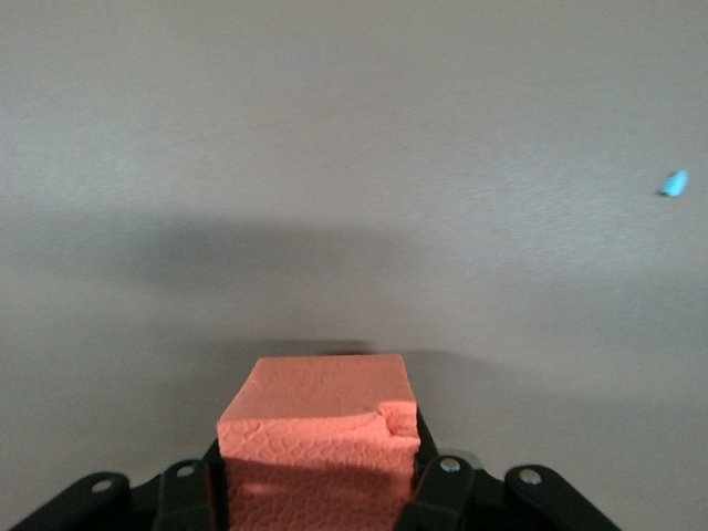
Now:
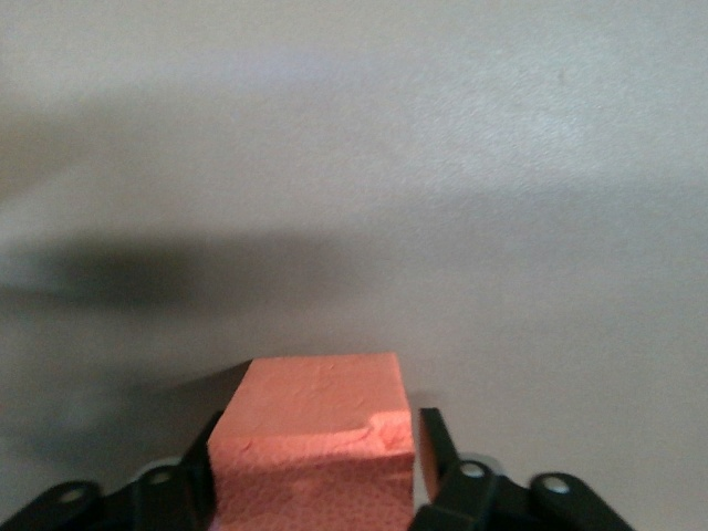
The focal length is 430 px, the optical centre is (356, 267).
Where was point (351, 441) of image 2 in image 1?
moved
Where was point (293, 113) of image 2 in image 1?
[57, 377]
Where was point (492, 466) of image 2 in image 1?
on the gripper
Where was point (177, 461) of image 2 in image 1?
on the gripper
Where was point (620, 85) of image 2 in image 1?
hidden
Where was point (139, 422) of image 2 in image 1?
out of view
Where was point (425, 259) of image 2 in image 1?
hidden
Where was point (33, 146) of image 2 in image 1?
out of view
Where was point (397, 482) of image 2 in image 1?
moved
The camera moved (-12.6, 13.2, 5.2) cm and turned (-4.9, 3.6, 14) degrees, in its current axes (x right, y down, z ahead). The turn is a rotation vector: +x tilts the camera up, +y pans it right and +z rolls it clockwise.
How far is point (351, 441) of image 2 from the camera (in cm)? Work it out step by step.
Match in image 1: it moved, so can't triangulate
Depth ≈ 11.7 cm
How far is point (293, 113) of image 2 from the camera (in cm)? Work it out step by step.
Match in image 1: (57, 377)
Lens distortion: small
Without the rotation = (57, 377) rotated by (4.9, -3.6, -14) degrees = (56, 416)
Disparity in y = 416 − 113 = 303 px
Pixels from centre = 416 − 267 = 149 px
Depth = (focal length × move down − pixels from centre × move ahead) / disparity = (430 × 13.2 − 149 × 5.2) / 303 = (5676 − 774.8) / 303 = 4901.2 / 303 = 16.2 cm
